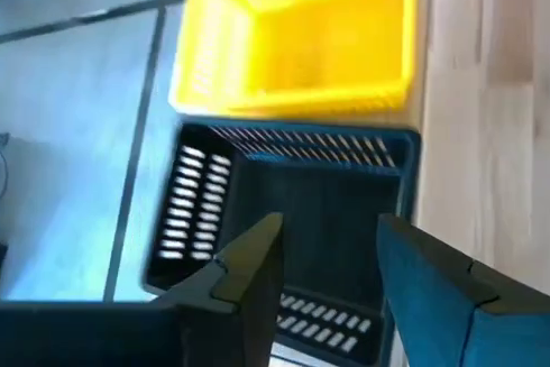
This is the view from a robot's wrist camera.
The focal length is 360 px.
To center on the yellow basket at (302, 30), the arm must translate left.
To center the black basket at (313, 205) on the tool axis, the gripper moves 0.5 cm to the left and 4.8 cm down.
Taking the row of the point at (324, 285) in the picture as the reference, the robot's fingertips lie above it.
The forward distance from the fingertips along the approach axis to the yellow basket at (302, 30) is 25.3 cm.
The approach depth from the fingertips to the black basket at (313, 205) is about 11.6 cm.
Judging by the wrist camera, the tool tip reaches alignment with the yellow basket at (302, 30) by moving up.
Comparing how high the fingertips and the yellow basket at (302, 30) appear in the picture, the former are lower.
